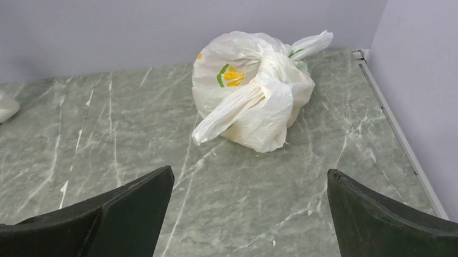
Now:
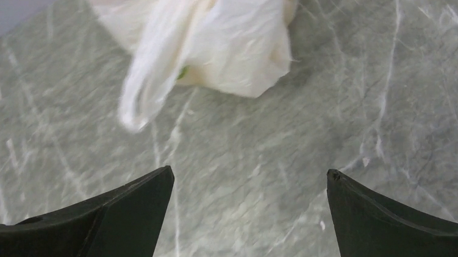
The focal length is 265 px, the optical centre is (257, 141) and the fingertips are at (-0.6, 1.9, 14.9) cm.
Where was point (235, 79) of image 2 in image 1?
[257, 138]
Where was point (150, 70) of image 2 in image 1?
[220, 117]
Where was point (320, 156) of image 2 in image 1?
[284, 202]
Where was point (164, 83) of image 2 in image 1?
[221, 126]
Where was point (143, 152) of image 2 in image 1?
[173, 166]
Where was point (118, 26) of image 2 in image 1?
[203, 94]
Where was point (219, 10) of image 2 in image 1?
[264, 105]
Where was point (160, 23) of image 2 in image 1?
[232, 101]
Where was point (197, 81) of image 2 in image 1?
[230, 135]
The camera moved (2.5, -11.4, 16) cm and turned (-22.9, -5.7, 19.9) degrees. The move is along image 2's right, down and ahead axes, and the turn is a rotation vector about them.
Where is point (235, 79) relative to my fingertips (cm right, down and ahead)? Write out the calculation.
Same point in image 1: (257, 138)
Lens distortion: small
Corrected for the turn = (257, 138) rotated by (22.9, 5.7, -19.9) degrees = (264, 23)
Disparity in y = 23 - 79 = -56 px
Pixels from centre = 23 - 141 = -118 px
Depth = (focal length · move down - pixels from centre · move ahead) / disparity = (265 · (-11.4) - (-118) · 16) / (-56) = (-3021 - (-1888)) / (-56) = -1133 / (-56) = 20.2 cm
Right of the camera = (x - centre x) · depth / focal length = (235 - 257) · 20.2 / 265 = -1.7 cm
Down from the camera = (y - centre y) · depth / focal length = (79 - 141) · 20.2 / 265 = -4.7 cm
From the fingertips = (right, down, depth) - fingertips = (-1.7, -4.7, 20.2) - (-0.6, 1.9, 14.9) = (-1.1, -6.6, 5.3) cm
If I closed now, would that point be between the fingertips? no
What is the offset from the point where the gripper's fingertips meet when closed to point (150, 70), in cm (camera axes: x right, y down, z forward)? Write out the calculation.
Same point in image 1: (220, 117)
Lens distortion: small
Corrected for the turn = (220, 117) rotated by (22.9, 5.7, -19.9) degrees = (217, 15)
Disparity in x = 217 - 150 = 67 px
Pixels from centre = 217 - 257 = -40 px
Depth = (focal length · move right - pixels from centre · move ahead) / disparity = (265 · 2.5 - (-40) · 16) / 67 = (662.5 - (-640)) / 67 = 1302.5 / 67 = 19.4 cm
Right of the camera = (x - centre x) · depth / focal length = (150 - 257) · 19.4 / 265 = -7.8 cm
Down from the camera = (y - centre y) · depth / focal length = (70 - 141) · 19.4 / 265 = -5.2 cm
From the fingertips = (right, down, depth) - fingertips = (-7.8, -5.2, 19.4) - (-0.6, 1.9, 14.9) = (-7.2, -7.1, 4.5) cm
If I closed now, would that point be between the fingertips? no
